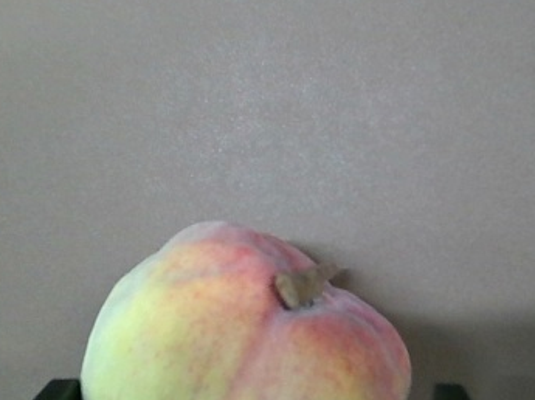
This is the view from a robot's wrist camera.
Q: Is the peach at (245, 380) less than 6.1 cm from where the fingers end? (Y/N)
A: Y
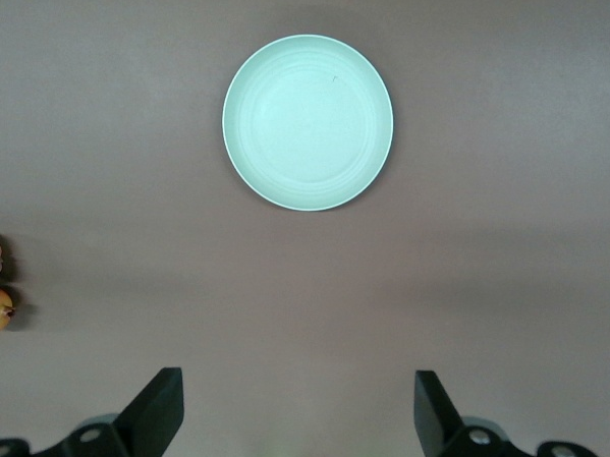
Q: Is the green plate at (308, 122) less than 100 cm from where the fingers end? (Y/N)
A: Y
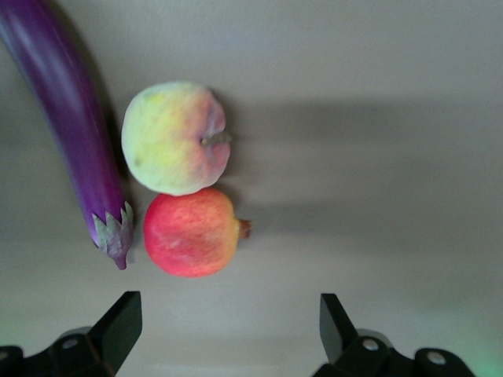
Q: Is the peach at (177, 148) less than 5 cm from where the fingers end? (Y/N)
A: N
